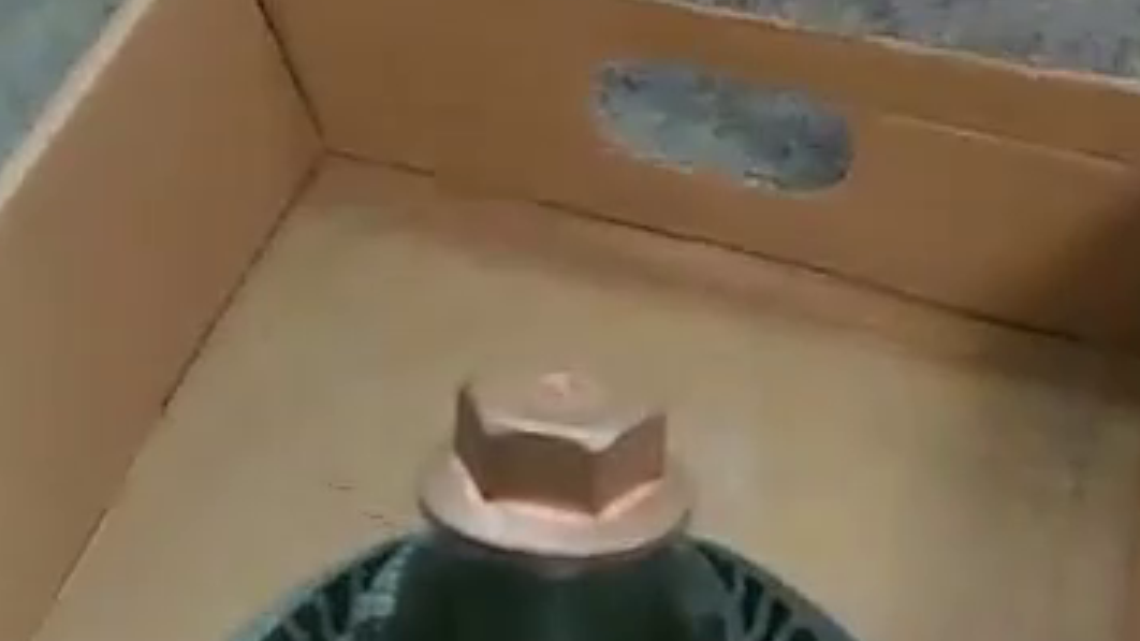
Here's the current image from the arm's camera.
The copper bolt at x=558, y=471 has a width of 1.9 centimeters.
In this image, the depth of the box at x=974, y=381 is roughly 27.1 centimeters.
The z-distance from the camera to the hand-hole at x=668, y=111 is 31.8 centimeters.
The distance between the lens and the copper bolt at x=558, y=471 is 11.0 centimeters.
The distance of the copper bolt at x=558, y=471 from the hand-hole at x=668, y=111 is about 21.6 centimeters.
